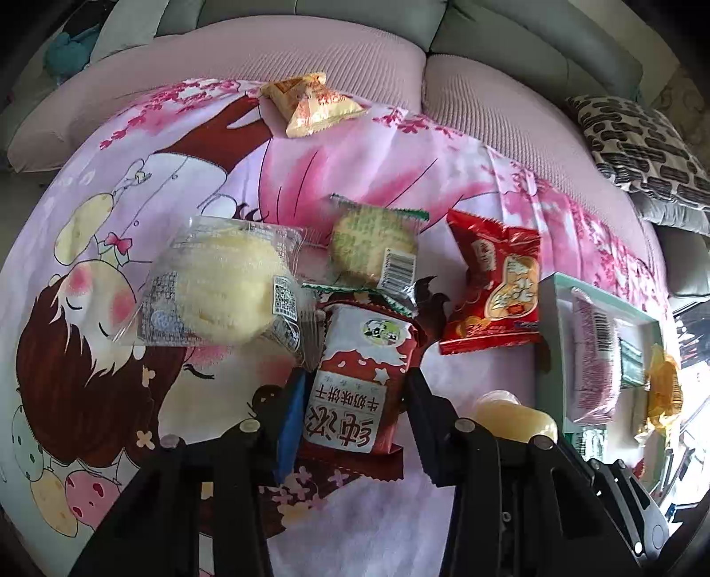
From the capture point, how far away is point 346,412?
107 millimetres

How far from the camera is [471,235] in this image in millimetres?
134

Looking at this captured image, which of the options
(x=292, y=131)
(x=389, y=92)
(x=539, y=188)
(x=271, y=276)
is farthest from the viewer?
(x=389, y=92)

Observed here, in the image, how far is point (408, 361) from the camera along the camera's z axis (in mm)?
117

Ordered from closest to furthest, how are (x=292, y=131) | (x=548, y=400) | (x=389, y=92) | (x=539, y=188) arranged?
1. (x=548, y=400)
2. (x=292, y=131)
3. (x=539, y=188)
4. (x=389, y=92)

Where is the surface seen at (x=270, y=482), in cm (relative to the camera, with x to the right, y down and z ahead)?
(-2.4, 5.1, 6.4)

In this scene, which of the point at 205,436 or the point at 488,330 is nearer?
the point at 205,436

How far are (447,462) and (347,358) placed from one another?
61 millimetres

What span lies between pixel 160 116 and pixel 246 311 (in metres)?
0.261

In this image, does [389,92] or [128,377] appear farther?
[389,92]

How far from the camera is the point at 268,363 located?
13.3 cm

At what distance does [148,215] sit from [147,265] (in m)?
0.038

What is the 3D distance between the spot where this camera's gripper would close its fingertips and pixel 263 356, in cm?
4.7

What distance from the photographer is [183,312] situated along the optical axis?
9.6 centimetres

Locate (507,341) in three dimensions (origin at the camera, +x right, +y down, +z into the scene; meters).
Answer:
(0.097, 0.023, 0.151)

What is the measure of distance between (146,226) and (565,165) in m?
0.521

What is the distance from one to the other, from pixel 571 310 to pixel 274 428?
0.745 ft

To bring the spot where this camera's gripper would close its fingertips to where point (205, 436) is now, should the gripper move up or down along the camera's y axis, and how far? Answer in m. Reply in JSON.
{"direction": "down", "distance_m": 0.033}

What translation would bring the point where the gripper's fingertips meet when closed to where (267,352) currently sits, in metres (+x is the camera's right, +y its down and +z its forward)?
(-0.045, -0.011, 0.005)

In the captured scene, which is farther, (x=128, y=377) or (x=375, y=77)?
(x=375, y=77)

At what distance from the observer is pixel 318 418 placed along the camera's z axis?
0.106 m

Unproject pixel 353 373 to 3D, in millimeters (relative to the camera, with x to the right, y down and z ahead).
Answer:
(0, 28, 113)

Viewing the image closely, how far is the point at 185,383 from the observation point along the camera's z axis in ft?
0.394

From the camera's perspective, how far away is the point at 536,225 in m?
0.209

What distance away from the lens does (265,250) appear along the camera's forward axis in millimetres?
114

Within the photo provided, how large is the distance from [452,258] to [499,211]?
0.259ft

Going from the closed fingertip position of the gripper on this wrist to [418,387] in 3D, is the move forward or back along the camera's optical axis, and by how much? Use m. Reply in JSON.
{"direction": "back", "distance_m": 0.028}
